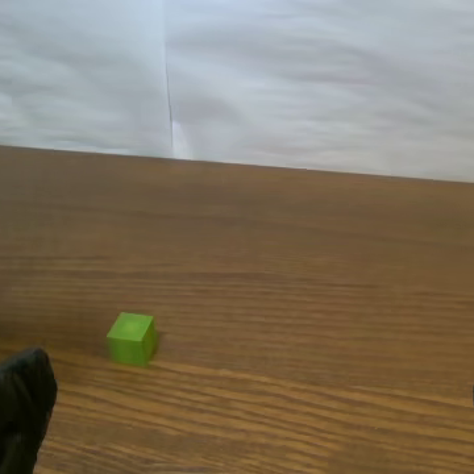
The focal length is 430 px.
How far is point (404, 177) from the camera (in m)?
0.618
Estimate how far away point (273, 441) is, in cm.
26.8
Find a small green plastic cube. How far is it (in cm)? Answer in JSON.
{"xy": [131, 336], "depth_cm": 30.5}
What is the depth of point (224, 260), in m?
0.435
